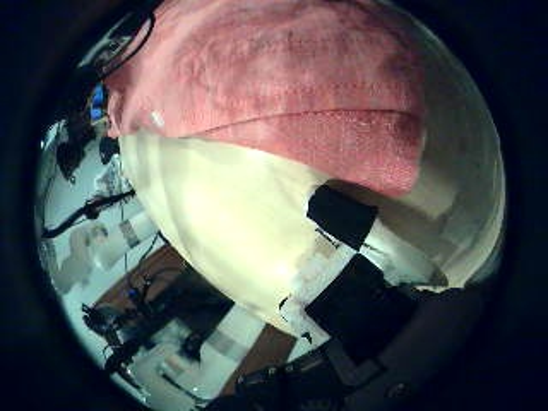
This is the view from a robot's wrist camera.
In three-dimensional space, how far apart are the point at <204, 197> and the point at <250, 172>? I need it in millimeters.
58 mm
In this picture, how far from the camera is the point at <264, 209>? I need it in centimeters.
7.8 cm
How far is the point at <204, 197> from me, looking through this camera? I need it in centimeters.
10.4 cm
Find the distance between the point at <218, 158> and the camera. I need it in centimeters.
7.7 cm
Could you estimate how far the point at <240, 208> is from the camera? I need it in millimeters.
87 mm
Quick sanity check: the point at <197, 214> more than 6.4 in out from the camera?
no
